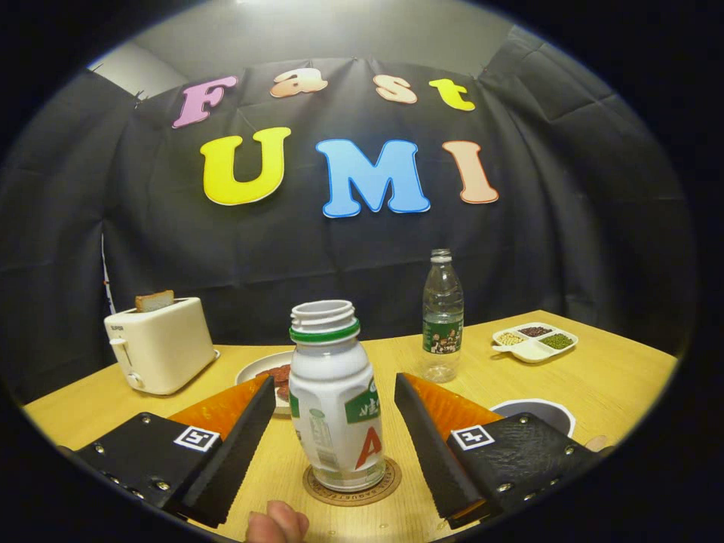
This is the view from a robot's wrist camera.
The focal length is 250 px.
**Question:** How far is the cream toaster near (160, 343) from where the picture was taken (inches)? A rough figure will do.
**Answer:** 11 in.

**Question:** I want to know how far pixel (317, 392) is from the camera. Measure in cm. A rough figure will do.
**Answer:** 10 cm.

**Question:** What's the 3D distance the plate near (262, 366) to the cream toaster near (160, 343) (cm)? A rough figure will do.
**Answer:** 17 cm.

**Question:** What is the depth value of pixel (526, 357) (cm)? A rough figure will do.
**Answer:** 32 cm.

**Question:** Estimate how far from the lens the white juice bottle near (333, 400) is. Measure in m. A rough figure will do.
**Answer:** 0.10 m.

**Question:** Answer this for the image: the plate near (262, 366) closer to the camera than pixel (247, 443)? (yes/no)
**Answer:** No.

